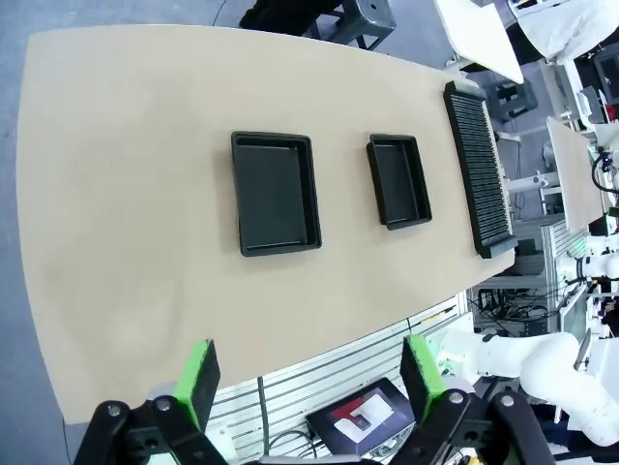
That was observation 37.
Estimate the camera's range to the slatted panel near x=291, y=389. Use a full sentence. Measured from the camera, the slatted panel near x=291, y=389 is 70.2 cm away.
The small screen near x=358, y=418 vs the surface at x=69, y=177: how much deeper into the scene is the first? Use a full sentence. Relative to the camera, the small screen near x=358, y=418 is deeper than the surface at x=69, y=177 by 32.0 cm.
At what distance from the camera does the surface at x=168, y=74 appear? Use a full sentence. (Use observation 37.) Relative to the camera, the surface at x=168, y=74 sits at a depth of 47.7 cm.
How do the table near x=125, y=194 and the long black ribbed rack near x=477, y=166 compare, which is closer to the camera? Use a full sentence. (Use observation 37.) Weighing the table near x=125, y=194 against the long black ribbed rack near x=477, y=166 for camera distance, the nearer is the table.
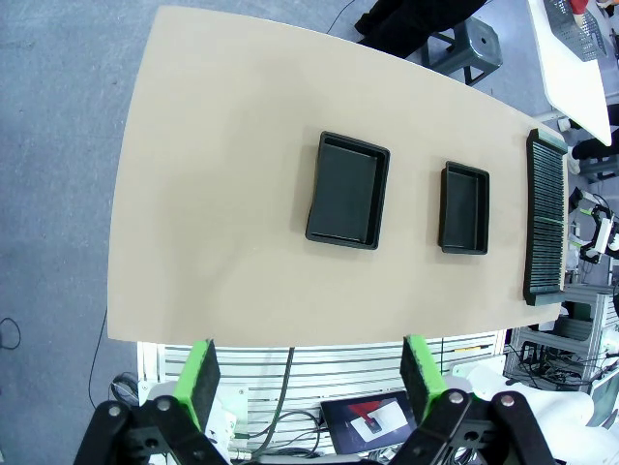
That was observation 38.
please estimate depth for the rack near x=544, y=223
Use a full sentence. The distance between the lens and the rack near x=544, y=223 is 81.5 cm.
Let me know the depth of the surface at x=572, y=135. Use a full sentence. In camera coordinates, the surface at x=572, y=135 has a depth of 236.9 cm.
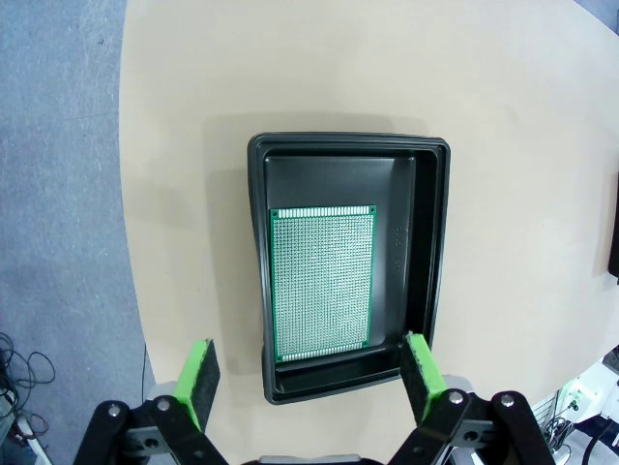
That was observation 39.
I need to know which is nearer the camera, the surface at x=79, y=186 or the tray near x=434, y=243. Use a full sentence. The nearer to the camera, of the surface at x=79, y=186 and the tray near x=434, y=243, is the tray near x=434, y=243.
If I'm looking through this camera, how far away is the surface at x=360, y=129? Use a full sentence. The camera sees the surface at x=360, y=129 at a depth of 24.2 cm.
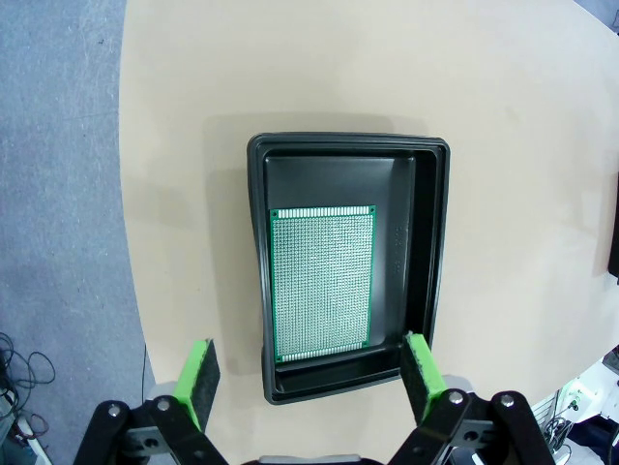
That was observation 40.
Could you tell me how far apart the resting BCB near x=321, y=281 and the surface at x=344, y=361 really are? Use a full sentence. Measured point to point, the resting BCB near x=321, y=281 and the surface at x=344, y=361 are 7.3 cm apart.
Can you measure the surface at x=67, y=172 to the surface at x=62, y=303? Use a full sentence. A straight line from the surface at x=67, y=172 to the surface at x=62, y=303 would be 45.2 cm long.
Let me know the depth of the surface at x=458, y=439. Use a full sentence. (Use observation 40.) Looking through the camera, the surface at x=458, y=439 is about 8.9 cm away.
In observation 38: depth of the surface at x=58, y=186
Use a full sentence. The range from the camera to the surface at x=58, y=186 is 116.2 cm.
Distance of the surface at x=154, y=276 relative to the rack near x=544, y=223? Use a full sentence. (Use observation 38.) The Euclidean distance from the rack near x=544, y=223 to the surface at x=154, y=276 measures 95.3 cm.
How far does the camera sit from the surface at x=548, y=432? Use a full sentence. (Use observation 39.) The distance between the lens and the surface at x=548, y=432 is 70.3 cm.
